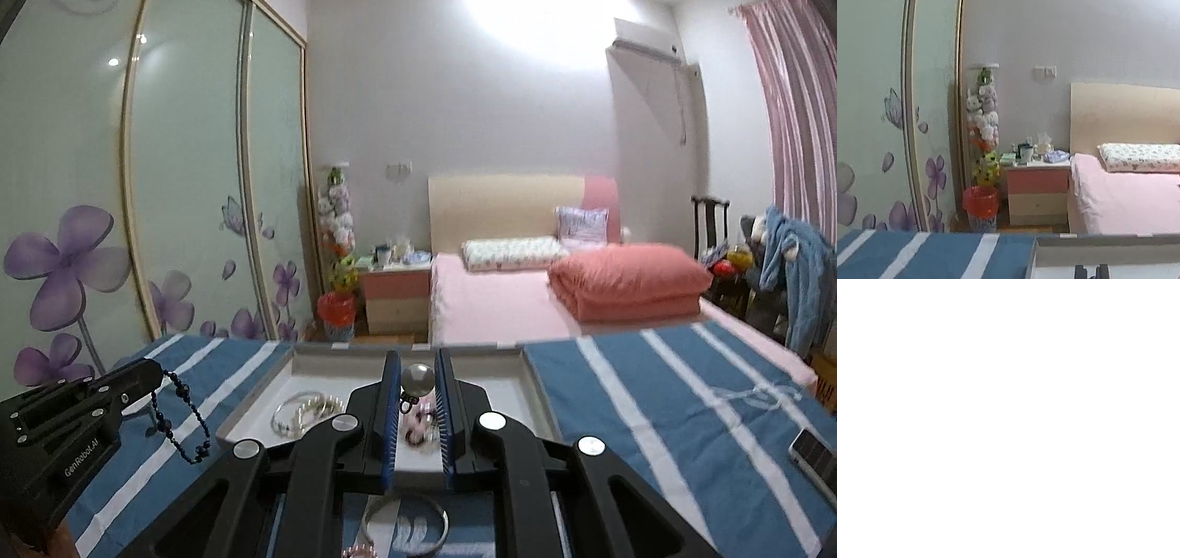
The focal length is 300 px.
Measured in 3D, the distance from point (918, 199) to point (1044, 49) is 1.45 m.
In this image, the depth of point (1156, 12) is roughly 2.09 m.
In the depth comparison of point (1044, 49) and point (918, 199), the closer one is point (918, 199).
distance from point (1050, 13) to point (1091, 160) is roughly 1.22 m
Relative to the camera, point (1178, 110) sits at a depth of 2.09 m.
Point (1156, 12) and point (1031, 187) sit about 1.74 m from each other.
